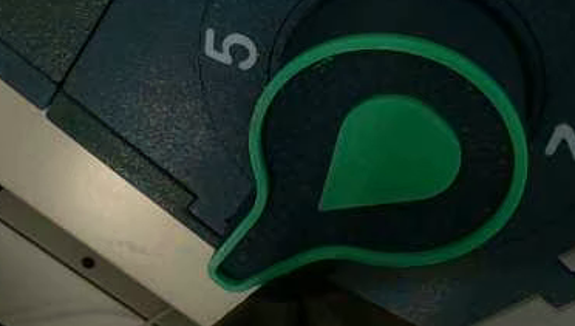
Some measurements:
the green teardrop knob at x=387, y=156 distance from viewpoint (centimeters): 10
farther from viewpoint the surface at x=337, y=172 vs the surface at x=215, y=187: surface at x=215, y=187
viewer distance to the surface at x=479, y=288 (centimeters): 13
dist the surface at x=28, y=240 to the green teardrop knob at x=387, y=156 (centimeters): 40
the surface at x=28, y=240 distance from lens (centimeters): 44
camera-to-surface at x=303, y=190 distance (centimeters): 11
